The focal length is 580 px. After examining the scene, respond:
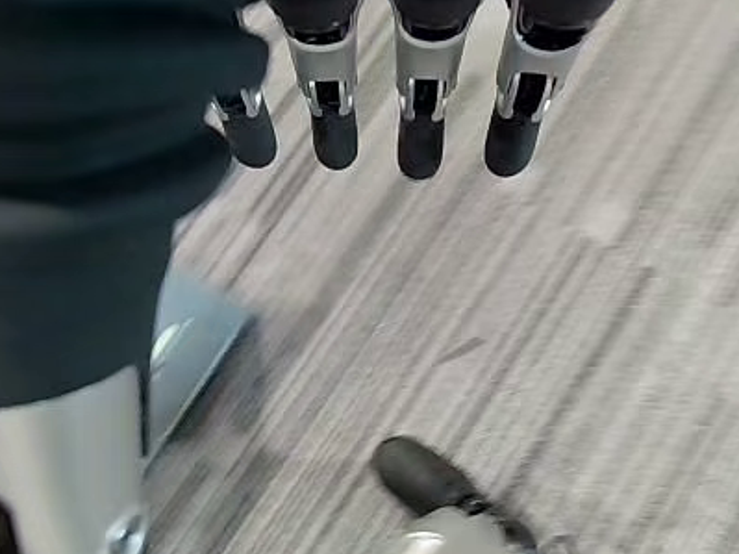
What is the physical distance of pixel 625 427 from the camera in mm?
581

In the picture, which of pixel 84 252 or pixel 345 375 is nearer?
pixel 84 252

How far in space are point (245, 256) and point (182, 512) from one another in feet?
0.947

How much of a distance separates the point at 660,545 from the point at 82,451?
0.626 metres

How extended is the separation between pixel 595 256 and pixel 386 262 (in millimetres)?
227

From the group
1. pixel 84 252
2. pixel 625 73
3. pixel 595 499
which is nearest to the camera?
pixel 84 252

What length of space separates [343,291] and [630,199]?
0.331m

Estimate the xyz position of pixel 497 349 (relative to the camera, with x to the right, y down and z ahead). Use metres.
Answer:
(0.136, 0.077, 0.617)

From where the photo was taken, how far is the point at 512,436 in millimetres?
591

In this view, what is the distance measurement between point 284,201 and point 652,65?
452 millimetres

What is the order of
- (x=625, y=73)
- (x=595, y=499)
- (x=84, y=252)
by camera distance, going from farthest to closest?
(x=625, y=73)
(x=595, y=499)
(x=84, y=252)

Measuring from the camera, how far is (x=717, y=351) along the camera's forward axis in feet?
1.935

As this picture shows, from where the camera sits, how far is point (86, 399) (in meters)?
0.060

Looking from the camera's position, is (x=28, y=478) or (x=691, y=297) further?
(x=691, y=297)

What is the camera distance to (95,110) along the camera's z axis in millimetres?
50

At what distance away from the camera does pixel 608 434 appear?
581 mm

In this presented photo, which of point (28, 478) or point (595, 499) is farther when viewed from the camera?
point (595, 499)

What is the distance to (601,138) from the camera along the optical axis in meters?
0.667

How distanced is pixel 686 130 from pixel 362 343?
1.408 feet

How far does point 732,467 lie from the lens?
56.0 cm

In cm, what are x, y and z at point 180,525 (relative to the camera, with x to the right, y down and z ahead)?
(-20.0, 26.3, 61.0)

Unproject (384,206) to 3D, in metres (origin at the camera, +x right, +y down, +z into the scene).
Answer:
(0.017, -0.081, 0.680)

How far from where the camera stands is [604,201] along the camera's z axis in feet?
2.120
